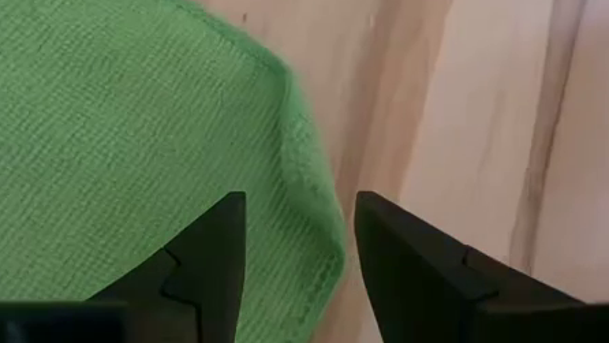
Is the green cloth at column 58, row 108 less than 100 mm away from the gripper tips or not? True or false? true
